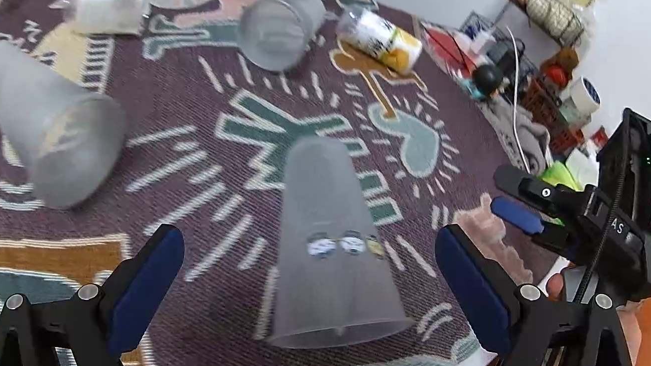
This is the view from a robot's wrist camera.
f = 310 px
The real-world length of the yellow-labelled bottle @ (380, 38) comes to approximately 13.0 cm.
